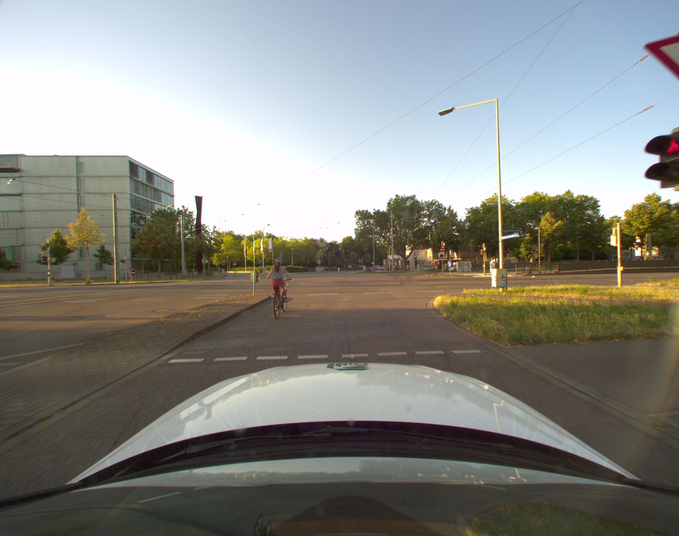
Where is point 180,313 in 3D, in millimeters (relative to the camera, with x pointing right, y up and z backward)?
(-5003, -1422, -7737)

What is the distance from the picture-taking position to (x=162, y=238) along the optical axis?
156 feet

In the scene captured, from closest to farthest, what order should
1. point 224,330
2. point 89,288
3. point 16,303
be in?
point 224,330, point 16,303, point 89,288

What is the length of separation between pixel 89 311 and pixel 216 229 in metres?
45.8

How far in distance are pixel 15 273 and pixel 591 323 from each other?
8987 cm

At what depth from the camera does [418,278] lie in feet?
74.1

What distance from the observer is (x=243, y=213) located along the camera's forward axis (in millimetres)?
20920

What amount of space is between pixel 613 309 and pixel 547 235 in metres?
37.8

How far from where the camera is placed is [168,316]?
24.1ft

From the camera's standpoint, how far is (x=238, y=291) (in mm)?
15478

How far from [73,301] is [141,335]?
11163 mm

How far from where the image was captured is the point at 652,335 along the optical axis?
4.90 meters

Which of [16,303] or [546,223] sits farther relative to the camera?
[546,223]

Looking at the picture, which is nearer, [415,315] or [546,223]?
[415,315]

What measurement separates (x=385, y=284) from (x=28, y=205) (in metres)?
80.1

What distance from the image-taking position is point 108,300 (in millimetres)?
12465

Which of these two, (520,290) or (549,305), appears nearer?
(549,305)

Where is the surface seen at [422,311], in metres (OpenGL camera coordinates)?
(2.61, -1.48, -8.53)

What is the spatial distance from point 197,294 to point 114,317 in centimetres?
606

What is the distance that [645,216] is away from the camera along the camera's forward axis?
25.1 metres

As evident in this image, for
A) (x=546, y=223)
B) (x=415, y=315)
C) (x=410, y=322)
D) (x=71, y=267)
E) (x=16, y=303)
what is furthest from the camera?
(x=71, y=267)

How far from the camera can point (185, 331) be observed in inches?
219

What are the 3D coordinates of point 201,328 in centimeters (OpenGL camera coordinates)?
(-327, -139, -580)
